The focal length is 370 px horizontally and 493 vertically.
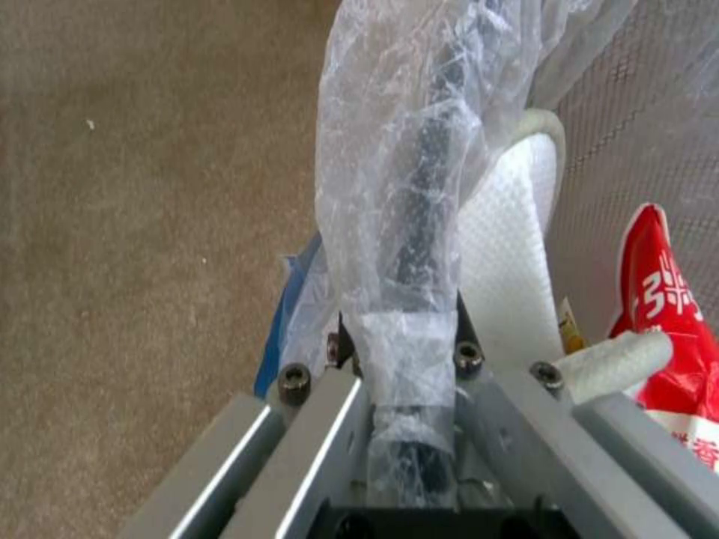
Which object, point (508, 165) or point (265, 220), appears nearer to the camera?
point (508, 165)

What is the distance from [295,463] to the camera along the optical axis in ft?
0.228

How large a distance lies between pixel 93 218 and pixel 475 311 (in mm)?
493

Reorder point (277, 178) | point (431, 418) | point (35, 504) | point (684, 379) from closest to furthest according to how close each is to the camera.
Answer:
point (431, 418), point (684, 379), point (35, 504), point (277, 178)

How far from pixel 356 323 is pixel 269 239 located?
409 millimetres

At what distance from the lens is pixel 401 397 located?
0.088 m

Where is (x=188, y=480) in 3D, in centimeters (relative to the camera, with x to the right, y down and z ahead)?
(-3.2, 3.0, 6.8)

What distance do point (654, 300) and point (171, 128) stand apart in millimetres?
575

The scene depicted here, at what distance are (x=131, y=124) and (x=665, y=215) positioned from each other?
1.995 ft

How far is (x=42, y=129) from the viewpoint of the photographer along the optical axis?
505mm

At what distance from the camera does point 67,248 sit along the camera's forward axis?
0.442 m

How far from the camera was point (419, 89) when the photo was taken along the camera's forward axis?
0.093m

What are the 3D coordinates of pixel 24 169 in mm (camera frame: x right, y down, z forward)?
(-437, -96, 475)

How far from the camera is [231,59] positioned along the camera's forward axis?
0.609 metres

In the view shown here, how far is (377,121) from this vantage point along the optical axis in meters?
0.098

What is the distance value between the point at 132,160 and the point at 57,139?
0.344ft

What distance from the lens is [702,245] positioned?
19.0 centimetres

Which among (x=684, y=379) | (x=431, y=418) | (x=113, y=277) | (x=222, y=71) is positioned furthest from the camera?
(x=222, y=71)

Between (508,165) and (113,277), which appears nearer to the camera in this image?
(508,165)

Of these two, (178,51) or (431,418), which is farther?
(178,51)

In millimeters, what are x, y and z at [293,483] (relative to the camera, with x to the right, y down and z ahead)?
(-12, 29, 66)

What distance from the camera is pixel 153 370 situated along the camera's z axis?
0.400 metres

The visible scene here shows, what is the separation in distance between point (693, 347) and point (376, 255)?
13.8 cm
